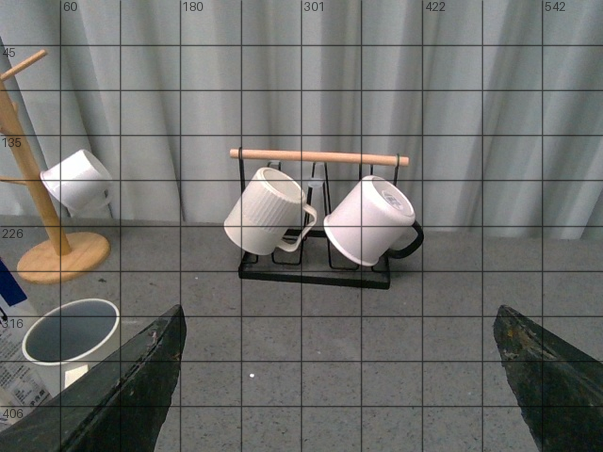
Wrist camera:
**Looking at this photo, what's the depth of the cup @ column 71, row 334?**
roughly 14.4 in

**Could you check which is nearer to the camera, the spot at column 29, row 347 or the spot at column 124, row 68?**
the spot at column 29, row 347

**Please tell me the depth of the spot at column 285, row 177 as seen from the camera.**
roughly 20.3 in

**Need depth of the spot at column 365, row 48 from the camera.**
roughly 22.5 in

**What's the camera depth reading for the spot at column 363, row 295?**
roughly 20.9 in

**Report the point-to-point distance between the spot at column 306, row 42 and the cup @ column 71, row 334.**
roughly 18.9 in

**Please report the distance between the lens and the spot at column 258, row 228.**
roughly 19.3 in

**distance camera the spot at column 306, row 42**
roughly 21.5 in

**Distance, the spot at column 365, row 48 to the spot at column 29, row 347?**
roughly 22.3 in

